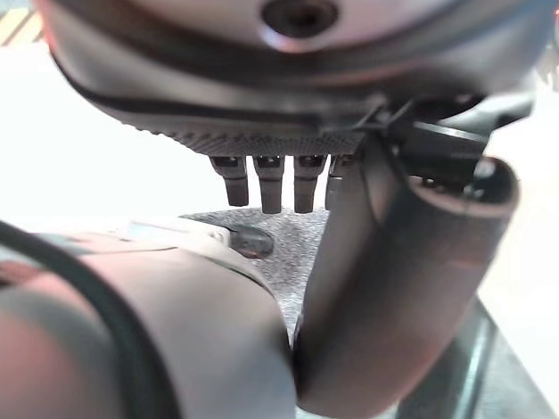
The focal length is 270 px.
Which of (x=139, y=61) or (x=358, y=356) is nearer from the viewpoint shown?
(x=139, y=61)

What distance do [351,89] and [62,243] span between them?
0.082m

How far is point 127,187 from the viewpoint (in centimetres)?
61.3

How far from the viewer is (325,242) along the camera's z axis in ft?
0.256

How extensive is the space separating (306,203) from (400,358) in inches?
4.41

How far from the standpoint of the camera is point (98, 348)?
0.052 metres

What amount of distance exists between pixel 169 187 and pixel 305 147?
1.959 ft

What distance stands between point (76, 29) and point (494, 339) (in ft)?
1.650

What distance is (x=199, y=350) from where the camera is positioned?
2.51 inches

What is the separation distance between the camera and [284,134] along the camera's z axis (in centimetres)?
6.9

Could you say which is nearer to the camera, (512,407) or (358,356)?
(358,356)

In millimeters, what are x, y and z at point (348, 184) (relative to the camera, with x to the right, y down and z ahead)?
(18, -6, 68)

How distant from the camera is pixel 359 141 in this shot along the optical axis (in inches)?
2.67

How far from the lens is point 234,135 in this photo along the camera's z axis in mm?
74

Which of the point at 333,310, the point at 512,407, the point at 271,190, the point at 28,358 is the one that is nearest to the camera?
the point at 28,358

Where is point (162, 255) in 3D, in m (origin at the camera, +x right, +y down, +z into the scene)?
(-0.041, 0.016, 0.097)

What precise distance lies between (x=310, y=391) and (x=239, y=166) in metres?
0.102

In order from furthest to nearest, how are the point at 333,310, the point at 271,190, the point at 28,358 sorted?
the point at 271,190 > the point at 333,310 > the point at 28,358

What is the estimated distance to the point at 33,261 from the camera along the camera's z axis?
0.215ft

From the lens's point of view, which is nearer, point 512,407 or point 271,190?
point 271,190

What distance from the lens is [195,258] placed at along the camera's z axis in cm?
11.2

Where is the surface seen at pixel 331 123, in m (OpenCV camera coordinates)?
(0.012, -0.019, 0.060)

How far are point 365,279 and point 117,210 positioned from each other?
0.662 m
